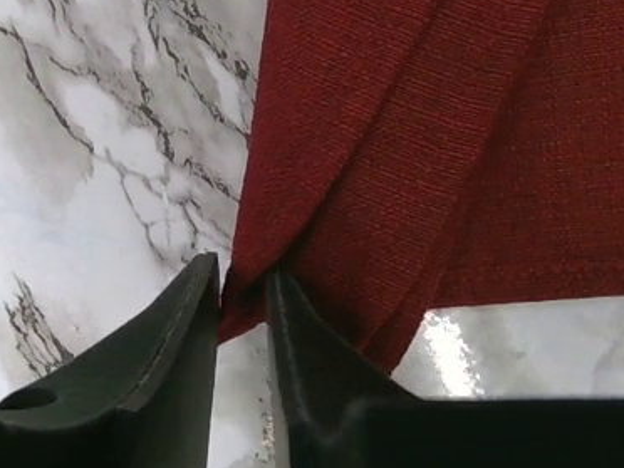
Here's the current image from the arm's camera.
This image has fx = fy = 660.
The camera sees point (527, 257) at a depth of 15.6 cm.
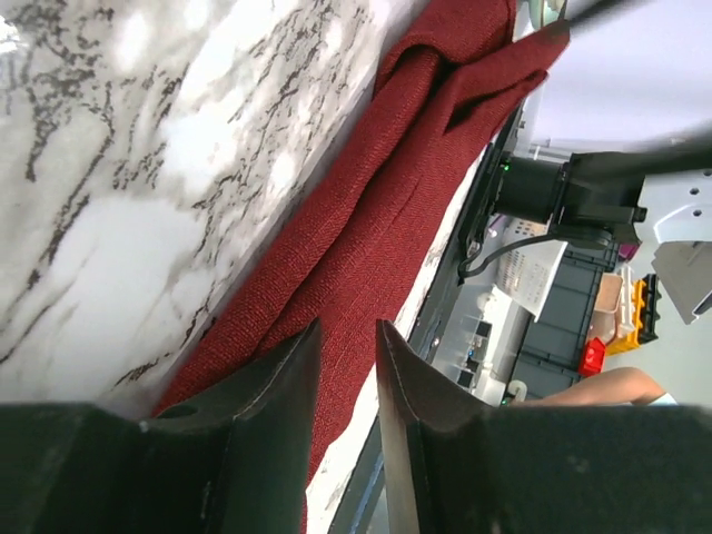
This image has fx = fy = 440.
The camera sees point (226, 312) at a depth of 11.3 cm.
